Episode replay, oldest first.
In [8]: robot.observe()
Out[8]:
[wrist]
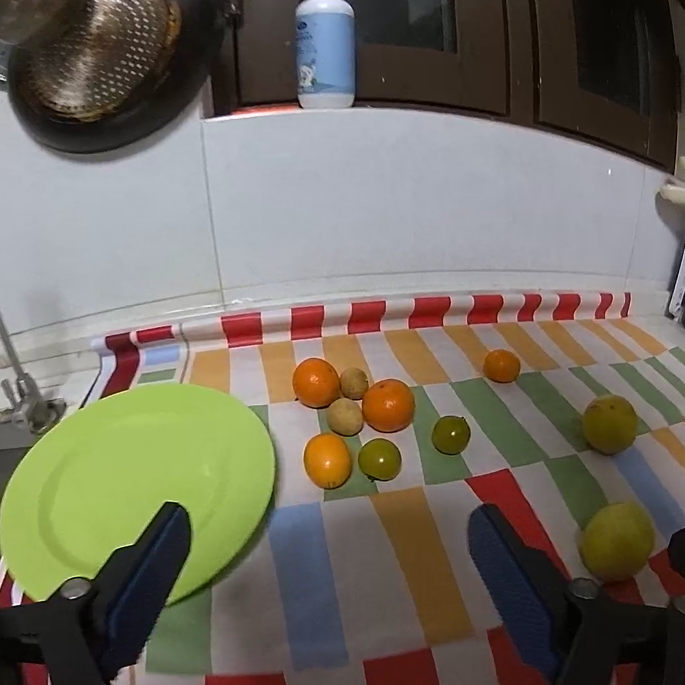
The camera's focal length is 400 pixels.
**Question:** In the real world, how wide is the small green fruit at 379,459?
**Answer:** 3.0 cm

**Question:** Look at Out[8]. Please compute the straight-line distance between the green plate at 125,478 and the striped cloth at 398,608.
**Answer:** 21.5 cm

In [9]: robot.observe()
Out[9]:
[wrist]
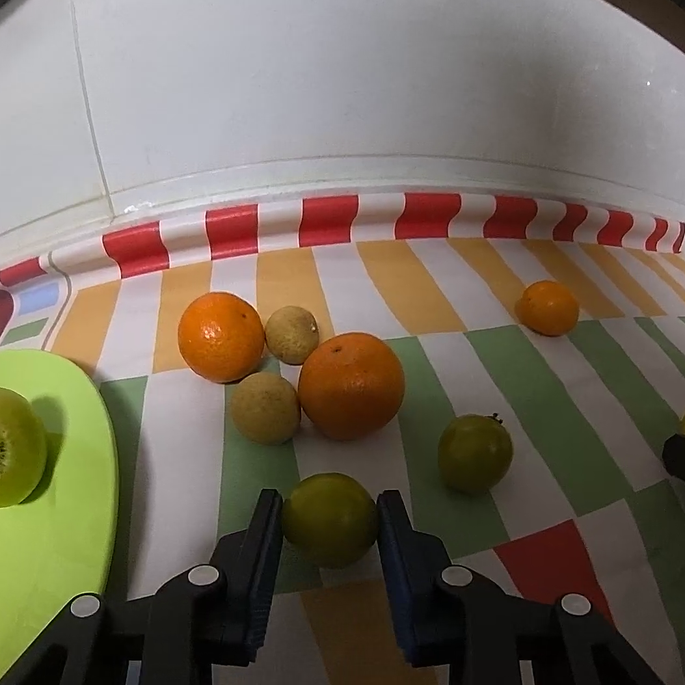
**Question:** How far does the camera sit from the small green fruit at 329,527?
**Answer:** 10.9 cm

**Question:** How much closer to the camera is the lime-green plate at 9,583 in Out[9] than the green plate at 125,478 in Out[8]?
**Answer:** 16.4 cm

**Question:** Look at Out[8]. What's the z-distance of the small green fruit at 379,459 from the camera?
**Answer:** 26.4 cm

